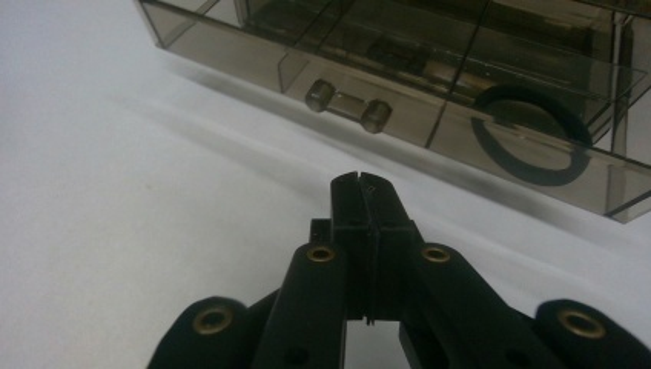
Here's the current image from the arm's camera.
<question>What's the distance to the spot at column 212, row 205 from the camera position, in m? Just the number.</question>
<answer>0.160</answer>
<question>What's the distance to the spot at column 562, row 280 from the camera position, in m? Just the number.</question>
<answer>0.145</answer>
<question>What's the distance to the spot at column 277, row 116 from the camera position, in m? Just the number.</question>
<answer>0.193</answer>
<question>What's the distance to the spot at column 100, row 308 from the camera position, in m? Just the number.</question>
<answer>0.133</answer>
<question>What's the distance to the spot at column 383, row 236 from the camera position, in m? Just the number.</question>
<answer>0.075</answer>
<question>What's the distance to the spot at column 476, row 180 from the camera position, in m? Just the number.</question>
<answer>0.173</answer>
